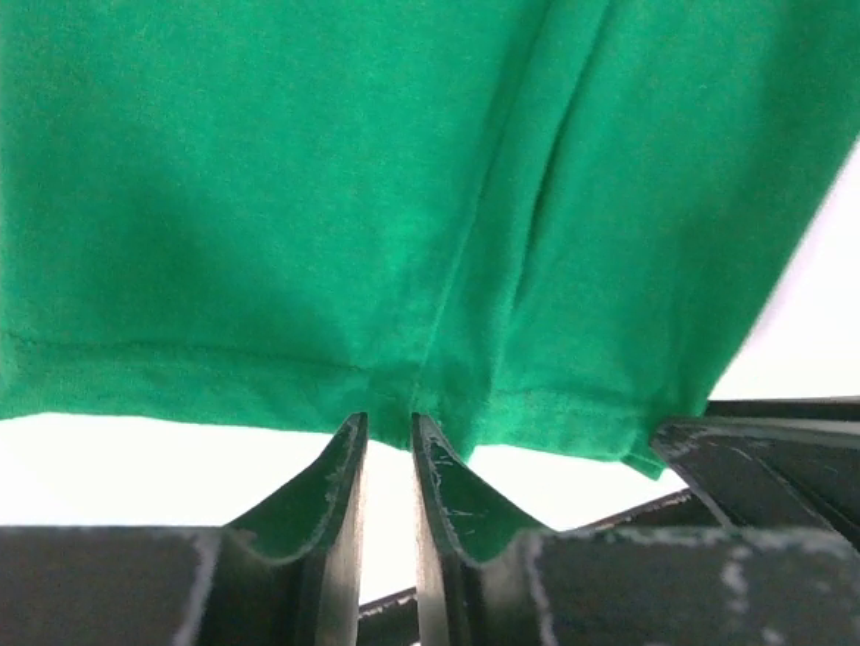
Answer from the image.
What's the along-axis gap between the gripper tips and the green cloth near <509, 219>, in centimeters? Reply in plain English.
The forward offset of the green cloth near <509, 219> from the gripper's fingertips along the tool axis is 3.4 centimeters.
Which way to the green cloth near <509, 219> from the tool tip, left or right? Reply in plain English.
With the gripper as reference, the green cloth near <509, 219> sits to the right.
